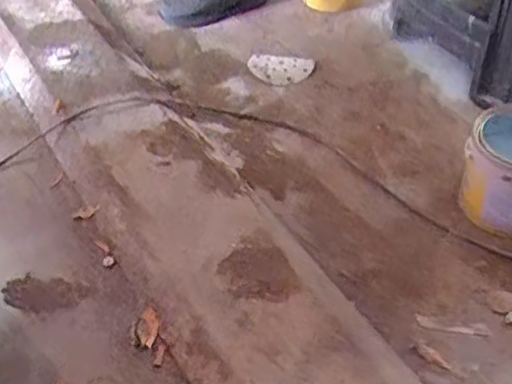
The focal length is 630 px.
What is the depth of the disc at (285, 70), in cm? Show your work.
Endpoints: (246, 64), (314, 71)
Actual span ~ 15.0 cm
Apparent span = sqrt((314 - 246)**2 + (71 - 64)**2) = 68 px
Distance = focal length * actual span / apparent span = 630 * 15.0 / 68 = 139.0 cm
